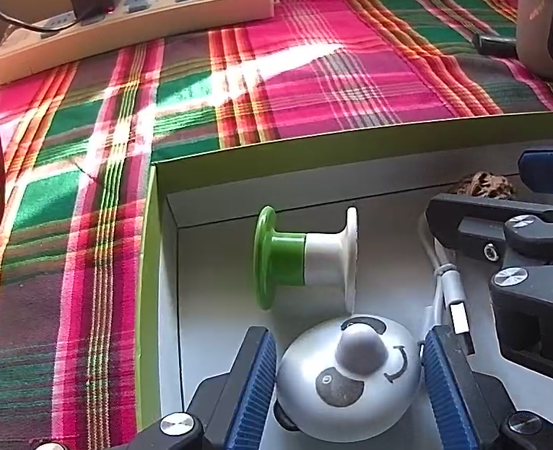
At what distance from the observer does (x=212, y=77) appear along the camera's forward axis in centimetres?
27.1

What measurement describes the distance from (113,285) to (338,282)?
0.09m

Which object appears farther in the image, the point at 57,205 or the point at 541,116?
the point at 57,205

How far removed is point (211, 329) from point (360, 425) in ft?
0.21

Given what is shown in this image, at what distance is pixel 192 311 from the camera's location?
0.15 m

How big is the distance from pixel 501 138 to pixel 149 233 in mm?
144

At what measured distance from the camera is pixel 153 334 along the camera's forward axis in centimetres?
12.1

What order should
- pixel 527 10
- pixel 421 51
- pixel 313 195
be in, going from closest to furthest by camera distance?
pixel 313 195
pixel 527 10
pixel 421 51

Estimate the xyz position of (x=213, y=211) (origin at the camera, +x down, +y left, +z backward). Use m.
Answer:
(-0.005, 0.025, -0.175)

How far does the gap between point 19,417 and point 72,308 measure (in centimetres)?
4.9

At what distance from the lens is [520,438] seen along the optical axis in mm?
65

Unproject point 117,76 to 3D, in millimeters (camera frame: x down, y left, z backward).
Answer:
(-105, 118, -296)

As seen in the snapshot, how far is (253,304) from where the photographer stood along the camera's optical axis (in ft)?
0.50

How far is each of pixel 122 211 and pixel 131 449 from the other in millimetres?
137

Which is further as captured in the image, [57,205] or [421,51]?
[421,51]

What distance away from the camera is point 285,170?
16.8 cm

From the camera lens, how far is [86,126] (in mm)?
251

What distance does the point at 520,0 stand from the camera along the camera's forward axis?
0.23 m

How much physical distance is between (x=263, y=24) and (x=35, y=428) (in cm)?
31.3

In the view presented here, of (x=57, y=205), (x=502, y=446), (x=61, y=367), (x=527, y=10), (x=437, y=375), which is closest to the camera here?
(x=502, y=446)

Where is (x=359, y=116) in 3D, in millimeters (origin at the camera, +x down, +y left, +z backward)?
(-57, -43, -228)

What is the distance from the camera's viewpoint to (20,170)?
22.9cm

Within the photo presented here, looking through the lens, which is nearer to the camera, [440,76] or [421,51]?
[440,76]
